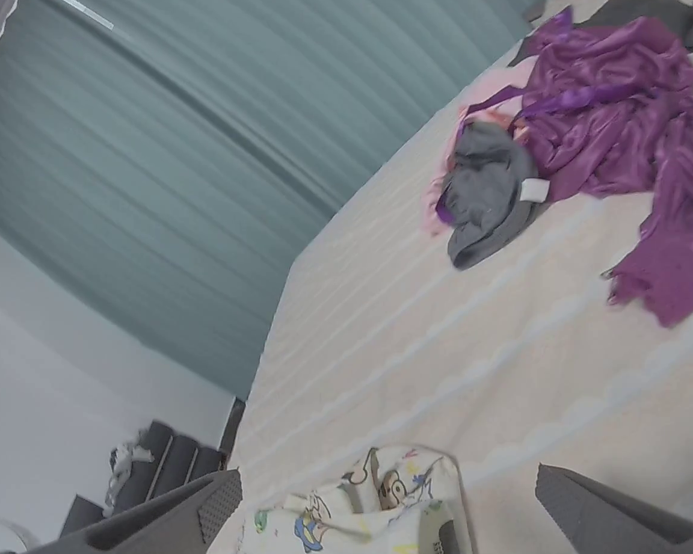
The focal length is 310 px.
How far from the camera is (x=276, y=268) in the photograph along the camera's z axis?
1806 mm

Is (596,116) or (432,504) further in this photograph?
(596,116)

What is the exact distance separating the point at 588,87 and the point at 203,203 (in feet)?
5.64

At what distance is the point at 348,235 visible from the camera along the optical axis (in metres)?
0.88

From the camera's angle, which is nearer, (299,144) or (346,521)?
(346,521)

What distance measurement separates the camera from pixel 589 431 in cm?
12.6

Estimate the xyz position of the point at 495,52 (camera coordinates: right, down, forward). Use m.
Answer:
(0.679, -1.110, 1.241)

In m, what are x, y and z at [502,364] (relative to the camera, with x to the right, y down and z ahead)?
(0.116, 0.063, 0.208)

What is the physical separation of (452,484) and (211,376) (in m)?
2.32

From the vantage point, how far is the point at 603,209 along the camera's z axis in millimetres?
215

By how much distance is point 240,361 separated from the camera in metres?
2.11

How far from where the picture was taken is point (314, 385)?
0.45 m

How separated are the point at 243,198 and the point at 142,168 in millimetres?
593

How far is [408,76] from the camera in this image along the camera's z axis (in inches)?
51.86

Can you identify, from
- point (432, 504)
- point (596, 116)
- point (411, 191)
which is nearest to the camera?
point (432, 504)

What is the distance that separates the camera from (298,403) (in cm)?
45.3

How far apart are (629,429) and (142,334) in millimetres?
2432

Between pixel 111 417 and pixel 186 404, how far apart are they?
1.653 feet

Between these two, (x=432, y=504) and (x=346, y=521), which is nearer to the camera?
(x=432, y=504)

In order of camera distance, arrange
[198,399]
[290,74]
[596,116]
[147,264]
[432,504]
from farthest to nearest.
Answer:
[198,399] > [147,264] > [290,74] > [596,116] > [432,504]

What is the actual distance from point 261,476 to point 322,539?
0.27m

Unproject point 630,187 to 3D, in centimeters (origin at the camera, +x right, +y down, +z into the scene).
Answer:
(23.2, -8.4, 19.5)

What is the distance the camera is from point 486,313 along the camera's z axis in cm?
25.7
